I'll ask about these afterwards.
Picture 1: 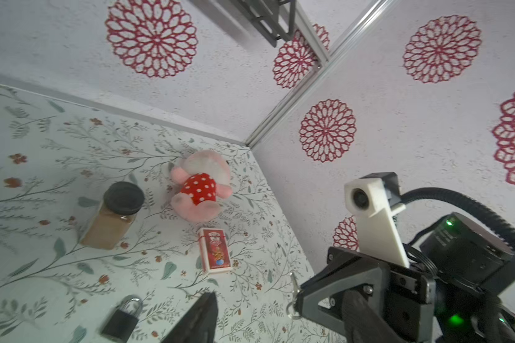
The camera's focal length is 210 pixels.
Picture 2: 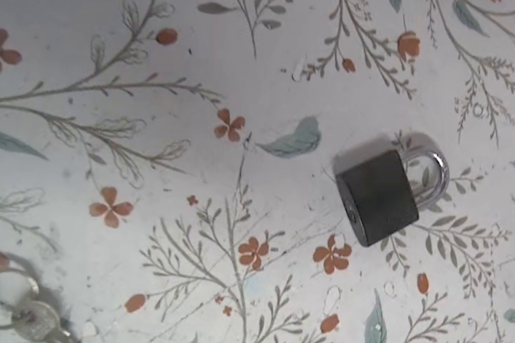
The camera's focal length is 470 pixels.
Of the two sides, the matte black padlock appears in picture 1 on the left.
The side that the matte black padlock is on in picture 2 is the right.
